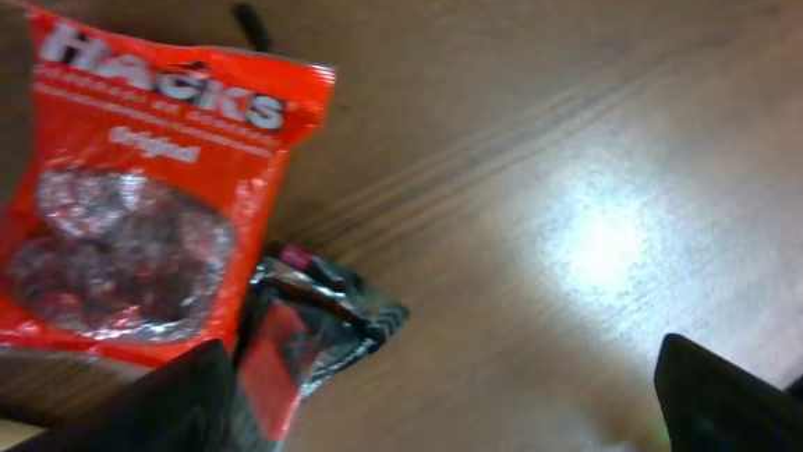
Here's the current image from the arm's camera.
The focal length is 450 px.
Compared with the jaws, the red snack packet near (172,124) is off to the left.
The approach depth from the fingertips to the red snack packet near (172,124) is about 10.9 cm.
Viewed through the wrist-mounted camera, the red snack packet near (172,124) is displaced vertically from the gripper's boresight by 1.9 cm up.
